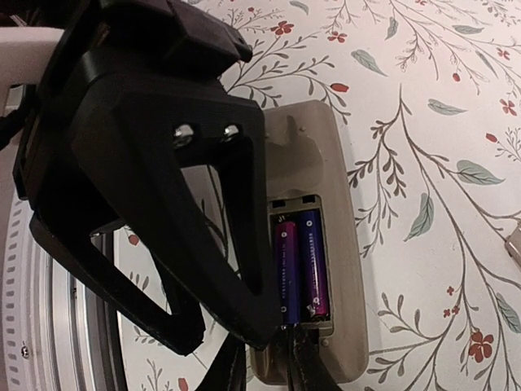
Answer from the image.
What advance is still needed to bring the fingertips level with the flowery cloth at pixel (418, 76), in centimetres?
10.5 cm
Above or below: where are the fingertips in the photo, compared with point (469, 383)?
Above
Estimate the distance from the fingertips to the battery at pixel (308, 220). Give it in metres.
0.048 m
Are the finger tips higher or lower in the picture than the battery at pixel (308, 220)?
Lower
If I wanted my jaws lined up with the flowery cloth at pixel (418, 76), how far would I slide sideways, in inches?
Right by 4.0 in
